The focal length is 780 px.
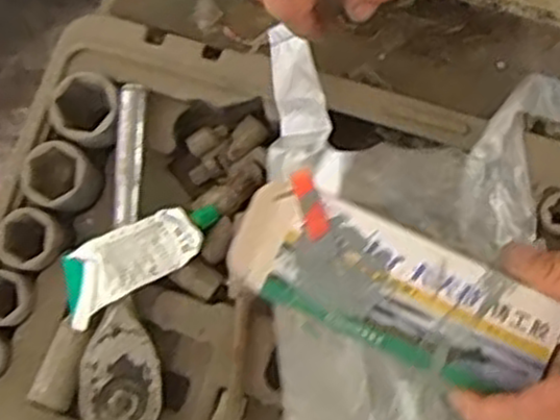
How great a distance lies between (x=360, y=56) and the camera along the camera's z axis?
499 mm

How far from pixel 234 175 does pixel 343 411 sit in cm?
15.3

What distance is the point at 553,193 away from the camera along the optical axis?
433 mm

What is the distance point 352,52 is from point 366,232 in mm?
153

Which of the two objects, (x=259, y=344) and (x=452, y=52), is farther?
(x=452, y=52)

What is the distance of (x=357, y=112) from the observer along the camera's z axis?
455 mm

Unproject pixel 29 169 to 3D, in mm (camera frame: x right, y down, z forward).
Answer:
(-151, -25, 479)

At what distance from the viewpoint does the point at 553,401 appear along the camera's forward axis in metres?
0.34

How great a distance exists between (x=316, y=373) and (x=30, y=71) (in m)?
1.07

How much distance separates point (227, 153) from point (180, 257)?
7.4cm

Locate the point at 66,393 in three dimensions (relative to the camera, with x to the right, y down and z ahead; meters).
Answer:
(-0.122, 0.105, 0.453)

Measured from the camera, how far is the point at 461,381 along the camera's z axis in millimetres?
379

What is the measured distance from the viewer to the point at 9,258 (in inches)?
18.69

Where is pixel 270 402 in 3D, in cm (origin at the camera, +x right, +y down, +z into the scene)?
(-0.5, 10.9, 44.6)

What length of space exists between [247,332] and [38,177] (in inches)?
6.44

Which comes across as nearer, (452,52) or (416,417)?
(416,417)

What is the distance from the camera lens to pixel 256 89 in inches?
18.51

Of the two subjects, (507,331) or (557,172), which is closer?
(507,331)

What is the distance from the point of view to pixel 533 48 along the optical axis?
0.50 metres

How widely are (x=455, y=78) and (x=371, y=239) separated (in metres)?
0.16

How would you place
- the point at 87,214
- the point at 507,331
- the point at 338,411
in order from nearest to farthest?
the point at 507,331
the point at 338,411
the point at 87,214

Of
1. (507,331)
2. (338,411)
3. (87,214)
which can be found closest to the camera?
(507,331)

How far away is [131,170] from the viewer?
467 millimetres
